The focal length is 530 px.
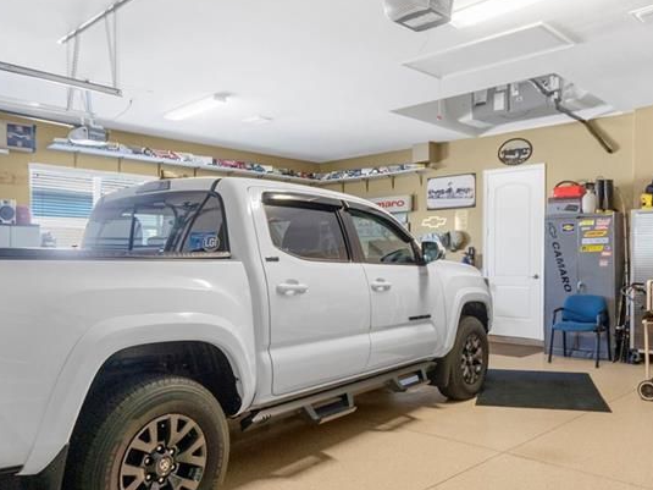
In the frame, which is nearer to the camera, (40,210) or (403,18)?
(403,18)

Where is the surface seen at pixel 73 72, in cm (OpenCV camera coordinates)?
(-233, -161, 530)

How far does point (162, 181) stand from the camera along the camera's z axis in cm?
312

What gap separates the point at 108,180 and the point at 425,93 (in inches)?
188

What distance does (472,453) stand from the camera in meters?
3.23

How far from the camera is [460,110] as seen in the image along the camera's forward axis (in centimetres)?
738

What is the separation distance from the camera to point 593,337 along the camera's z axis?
640 centimetres

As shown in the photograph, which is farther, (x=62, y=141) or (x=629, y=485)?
(x=62, y=141)

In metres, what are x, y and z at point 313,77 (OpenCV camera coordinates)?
(-0.10, -1.76, 5.70)

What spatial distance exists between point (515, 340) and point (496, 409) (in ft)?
13.0

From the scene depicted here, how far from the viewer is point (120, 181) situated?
820 centimetres

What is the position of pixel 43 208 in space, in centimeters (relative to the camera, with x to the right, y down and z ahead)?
(-370, -47, 746)

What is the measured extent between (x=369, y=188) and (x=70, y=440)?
830cm

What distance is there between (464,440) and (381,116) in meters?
4.87

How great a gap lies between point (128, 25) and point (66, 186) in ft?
12.7

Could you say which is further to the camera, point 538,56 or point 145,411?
point 538,56

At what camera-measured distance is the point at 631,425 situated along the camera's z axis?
12.2 ft

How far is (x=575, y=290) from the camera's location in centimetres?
666

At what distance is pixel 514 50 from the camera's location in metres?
4.75

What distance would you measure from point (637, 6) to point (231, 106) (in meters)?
4.62

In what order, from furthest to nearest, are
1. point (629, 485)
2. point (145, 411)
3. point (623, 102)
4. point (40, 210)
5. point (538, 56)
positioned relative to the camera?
point (40, 210)
point (623, 102)
point (538, 56)
point (629, 485)
point (145, 411)

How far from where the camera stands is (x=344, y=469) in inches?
122

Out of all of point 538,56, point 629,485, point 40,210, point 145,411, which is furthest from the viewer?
point 40,210
